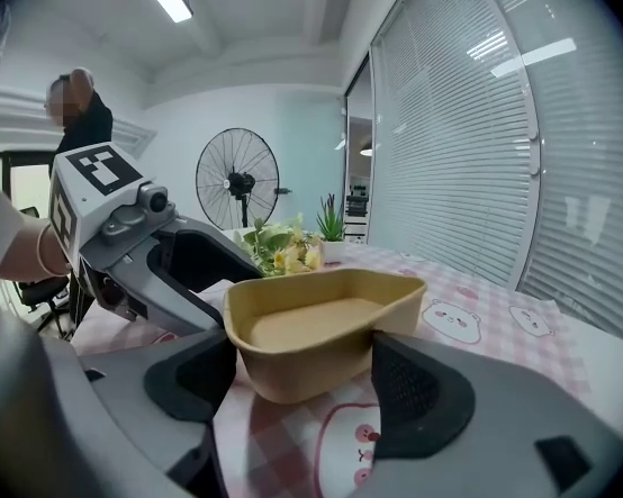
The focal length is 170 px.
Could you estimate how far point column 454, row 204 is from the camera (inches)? Estimated at 22.6 in.
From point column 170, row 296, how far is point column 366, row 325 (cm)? Around 13.4 cm.
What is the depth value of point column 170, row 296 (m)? Estimated at 0.103 m.
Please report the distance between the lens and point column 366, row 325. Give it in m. I'd say 0.067 m.
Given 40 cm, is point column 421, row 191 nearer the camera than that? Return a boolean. False
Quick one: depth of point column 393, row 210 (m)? Roughly 1.067 m.
